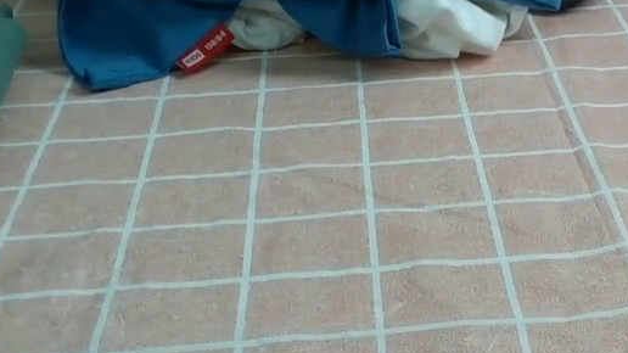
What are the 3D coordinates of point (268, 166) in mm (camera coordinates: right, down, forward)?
(-18, -4, 447)

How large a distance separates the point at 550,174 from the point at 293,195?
0.10 meters

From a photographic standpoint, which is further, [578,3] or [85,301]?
[578,3]

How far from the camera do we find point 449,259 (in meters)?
0.38

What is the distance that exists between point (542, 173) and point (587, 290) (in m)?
0.07

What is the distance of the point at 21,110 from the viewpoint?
0.51m

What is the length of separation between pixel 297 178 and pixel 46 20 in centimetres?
22.3

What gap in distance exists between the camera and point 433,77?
501 millimetres

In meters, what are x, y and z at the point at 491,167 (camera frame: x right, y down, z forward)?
(0.069, -0.004, 0.430)

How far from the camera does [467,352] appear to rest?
13.38 inches

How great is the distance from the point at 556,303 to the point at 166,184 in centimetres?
16.8

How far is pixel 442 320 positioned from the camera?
13.93 inches

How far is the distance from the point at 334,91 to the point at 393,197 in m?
0.09

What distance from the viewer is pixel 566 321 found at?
1.139ft

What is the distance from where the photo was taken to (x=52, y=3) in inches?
24.40

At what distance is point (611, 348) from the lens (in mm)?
333

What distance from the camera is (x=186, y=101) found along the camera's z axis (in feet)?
1.65

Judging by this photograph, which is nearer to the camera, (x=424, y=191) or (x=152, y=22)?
(x=424, y=191)

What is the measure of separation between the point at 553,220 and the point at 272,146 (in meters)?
0.13

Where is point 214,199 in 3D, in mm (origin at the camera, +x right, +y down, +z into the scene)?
(-38, 9, 431)

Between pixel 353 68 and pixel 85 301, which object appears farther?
pixel 353 68
